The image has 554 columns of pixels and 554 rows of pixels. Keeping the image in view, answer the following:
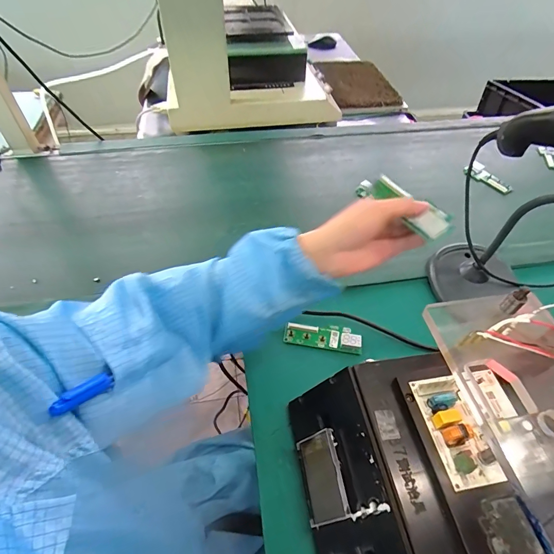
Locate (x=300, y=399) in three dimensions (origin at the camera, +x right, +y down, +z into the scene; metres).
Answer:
(0.026, 0.136, 0.384)

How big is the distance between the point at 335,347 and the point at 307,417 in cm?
10.9

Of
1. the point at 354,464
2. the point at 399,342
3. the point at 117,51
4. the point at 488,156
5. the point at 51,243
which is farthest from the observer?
the point at 117,51

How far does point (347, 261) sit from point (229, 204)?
1.207ft

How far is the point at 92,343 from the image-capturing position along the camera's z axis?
0.876 feet

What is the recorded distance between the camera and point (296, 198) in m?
0.684

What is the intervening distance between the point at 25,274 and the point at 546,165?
102.8cm

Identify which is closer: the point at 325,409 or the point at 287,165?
the point at 325,409

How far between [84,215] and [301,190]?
40.2cm

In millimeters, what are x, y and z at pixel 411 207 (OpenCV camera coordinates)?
(131, -68, 340)

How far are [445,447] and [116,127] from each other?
8.046ft

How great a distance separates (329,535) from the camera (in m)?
0.310

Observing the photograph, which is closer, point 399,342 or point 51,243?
point 399,342

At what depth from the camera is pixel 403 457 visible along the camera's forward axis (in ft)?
0.954

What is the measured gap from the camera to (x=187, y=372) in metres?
0.352

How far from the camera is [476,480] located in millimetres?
274

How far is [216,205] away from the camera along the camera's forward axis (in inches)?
25.29

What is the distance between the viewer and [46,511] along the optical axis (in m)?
0.171

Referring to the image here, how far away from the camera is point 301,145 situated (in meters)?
0.767

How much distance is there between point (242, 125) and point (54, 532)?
36.12 inches

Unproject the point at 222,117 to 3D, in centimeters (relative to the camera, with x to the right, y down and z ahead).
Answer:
(-13.9, -40.7, 88.6)

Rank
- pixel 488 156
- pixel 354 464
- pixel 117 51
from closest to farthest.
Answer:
pixel 354 464 → pixel 488 156 → pixel 117 51
